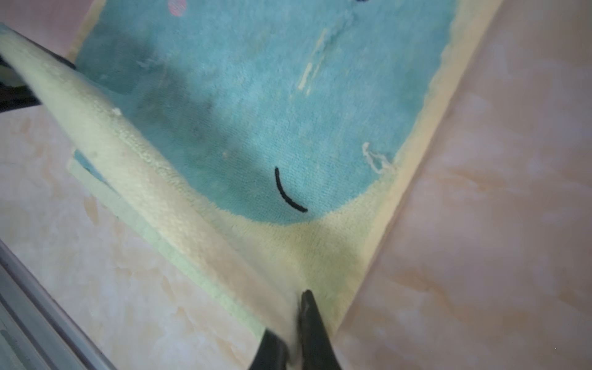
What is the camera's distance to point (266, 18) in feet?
0.404

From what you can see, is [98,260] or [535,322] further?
[98,260]

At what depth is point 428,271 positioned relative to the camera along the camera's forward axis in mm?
101

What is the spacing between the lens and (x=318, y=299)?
0.366 ft

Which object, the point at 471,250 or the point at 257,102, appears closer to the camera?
the point at 471,250

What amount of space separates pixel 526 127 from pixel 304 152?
101 millimetres

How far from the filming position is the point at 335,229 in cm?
11.0

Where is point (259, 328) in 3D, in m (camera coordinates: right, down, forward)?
(-0.021, 0.082, 0.126)

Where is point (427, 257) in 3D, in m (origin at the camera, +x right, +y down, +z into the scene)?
(0.065, 0.033, 0.101)

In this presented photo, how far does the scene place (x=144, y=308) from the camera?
0.155 m

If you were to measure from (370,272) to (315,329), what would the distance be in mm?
51

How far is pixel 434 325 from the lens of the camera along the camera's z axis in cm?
9.9

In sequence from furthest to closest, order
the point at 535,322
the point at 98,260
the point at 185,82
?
the point at 98,260, the point at 185,82, the point at 535,322

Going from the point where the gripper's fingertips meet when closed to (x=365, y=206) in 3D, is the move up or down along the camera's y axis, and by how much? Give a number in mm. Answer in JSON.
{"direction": "up", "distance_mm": 40}

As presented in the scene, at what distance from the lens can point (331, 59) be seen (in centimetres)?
11.1

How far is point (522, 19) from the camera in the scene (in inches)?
3.70

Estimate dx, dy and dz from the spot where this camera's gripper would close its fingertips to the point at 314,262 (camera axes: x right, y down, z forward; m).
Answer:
(0.012, -0.011, 0.019)

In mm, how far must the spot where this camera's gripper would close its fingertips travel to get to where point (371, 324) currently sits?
46

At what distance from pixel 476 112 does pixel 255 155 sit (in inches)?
4.43

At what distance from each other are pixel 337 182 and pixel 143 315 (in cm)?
17.1

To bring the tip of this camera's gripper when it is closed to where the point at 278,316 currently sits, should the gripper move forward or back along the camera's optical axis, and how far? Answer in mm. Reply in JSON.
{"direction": "back", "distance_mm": 17}

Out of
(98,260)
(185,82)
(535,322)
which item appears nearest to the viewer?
(535,322)

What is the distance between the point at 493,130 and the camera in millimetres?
96

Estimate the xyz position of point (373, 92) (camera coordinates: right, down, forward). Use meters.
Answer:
(0.040, -0.044, 0.106)

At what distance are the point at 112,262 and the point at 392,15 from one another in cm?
24.9

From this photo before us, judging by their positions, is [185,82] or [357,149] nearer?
[357,149]

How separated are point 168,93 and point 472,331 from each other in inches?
8.52
